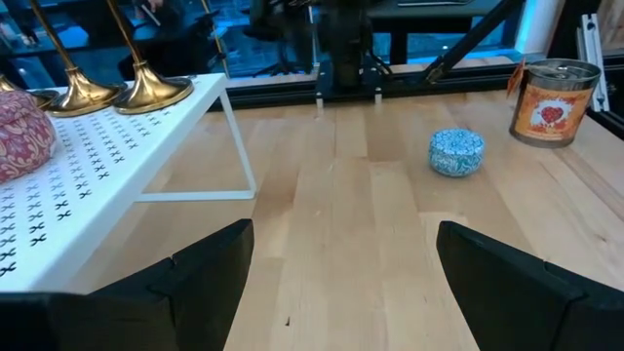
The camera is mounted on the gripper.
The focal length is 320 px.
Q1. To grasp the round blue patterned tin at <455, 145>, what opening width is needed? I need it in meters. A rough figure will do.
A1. 0.06 m

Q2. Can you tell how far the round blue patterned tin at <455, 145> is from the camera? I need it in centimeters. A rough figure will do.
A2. 37 cm

